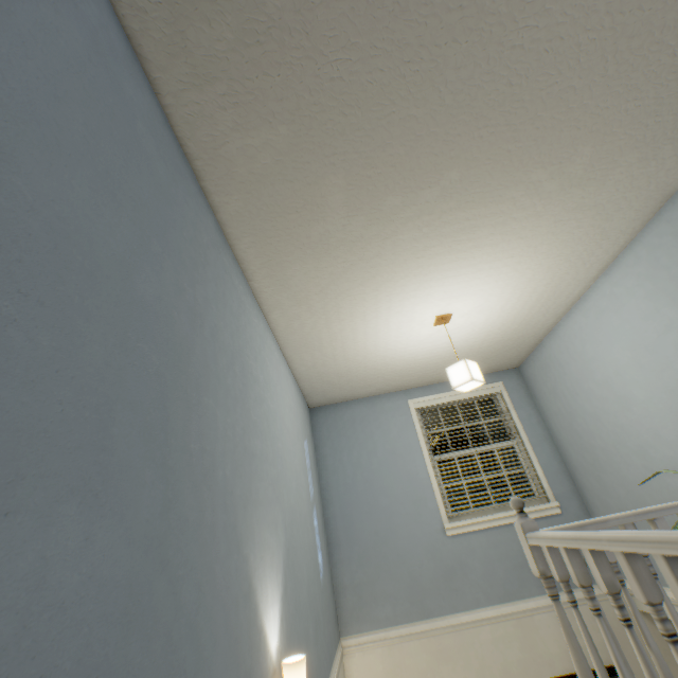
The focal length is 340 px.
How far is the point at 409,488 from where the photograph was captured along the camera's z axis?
4.04 meters

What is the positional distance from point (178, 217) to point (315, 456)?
139 inches

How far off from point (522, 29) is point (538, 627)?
4689mm

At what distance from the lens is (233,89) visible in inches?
52.7

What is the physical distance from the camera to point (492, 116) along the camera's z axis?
63.4 inches

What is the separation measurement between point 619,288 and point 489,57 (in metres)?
2.36

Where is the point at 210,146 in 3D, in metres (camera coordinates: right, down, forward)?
(-0.57, -0.85, 1.51)

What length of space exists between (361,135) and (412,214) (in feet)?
1.98

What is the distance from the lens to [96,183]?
828mm

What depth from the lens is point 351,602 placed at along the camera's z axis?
11.6ft

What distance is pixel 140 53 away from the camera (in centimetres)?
120

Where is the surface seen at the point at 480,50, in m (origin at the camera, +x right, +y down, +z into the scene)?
(0.57, -1.17, 1.37)

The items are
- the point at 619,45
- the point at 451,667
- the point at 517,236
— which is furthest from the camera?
the point at 451,667

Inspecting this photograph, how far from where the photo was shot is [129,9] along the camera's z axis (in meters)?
1.10

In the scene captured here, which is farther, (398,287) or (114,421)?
(398,287)

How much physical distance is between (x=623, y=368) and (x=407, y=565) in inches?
114

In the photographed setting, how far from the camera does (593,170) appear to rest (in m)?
1.99

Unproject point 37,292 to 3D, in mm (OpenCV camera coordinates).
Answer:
(-529, -81, 595)

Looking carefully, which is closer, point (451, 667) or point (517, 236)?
point (517, 236)

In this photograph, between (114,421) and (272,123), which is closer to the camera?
(114,421)

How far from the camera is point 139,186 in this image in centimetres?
104

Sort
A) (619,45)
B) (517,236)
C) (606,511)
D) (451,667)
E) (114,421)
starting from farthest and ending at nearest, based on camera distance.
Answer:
(606,511) > (451,667) > (517,236) > (619,45) > (114,421)

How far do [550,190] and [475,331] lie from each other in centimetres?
166
